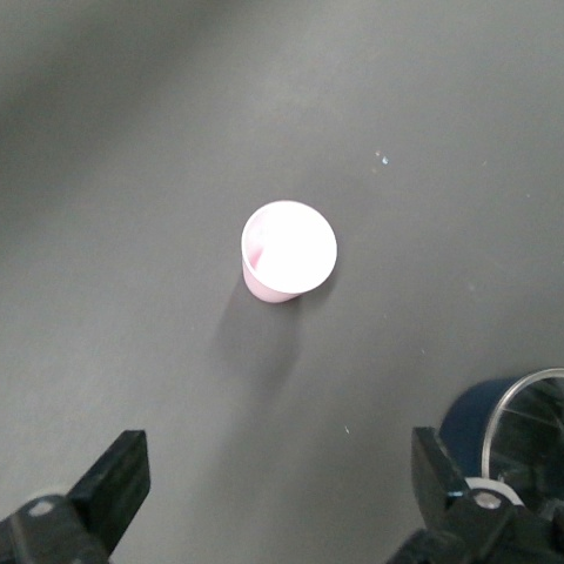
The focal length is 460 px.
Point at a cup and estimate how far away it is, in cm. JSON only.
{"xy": [276, 267], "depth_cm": 43.0}
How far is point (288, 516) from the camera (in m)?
0.387
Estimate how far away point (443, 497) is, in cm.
11.5
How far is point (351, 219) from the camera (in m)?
0.471
